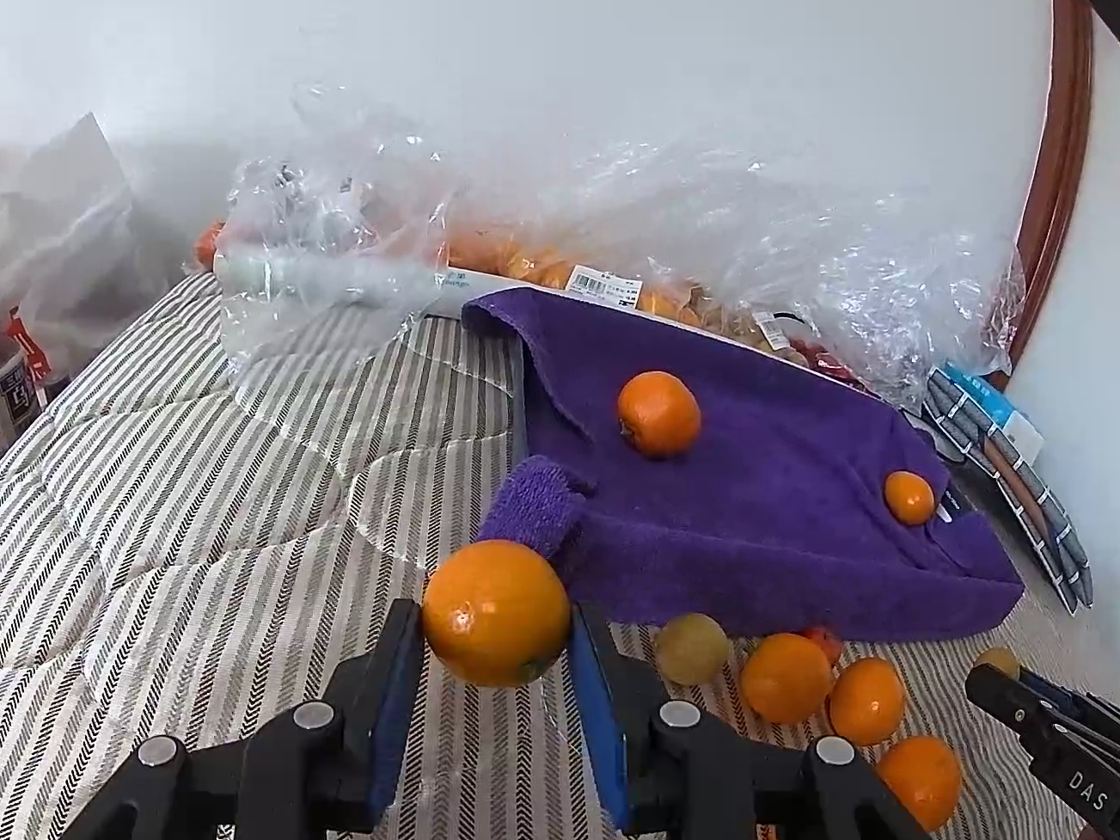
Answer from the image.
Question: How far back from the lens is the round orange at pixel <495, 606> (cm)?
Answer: Depth: 11 cm.

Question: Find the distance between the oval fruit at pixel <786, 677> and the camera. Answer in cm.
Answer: Around 15 cm.

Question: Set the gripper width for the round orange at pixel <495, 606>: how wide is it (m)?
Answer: Best guess: 0.03 m.

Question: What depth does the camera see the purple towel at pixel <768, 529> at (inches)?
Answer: Estimated at 9 in.

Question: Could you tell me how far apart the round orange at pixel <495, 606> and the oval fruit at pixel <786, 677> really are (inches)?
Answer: About 4 in, straight-line.

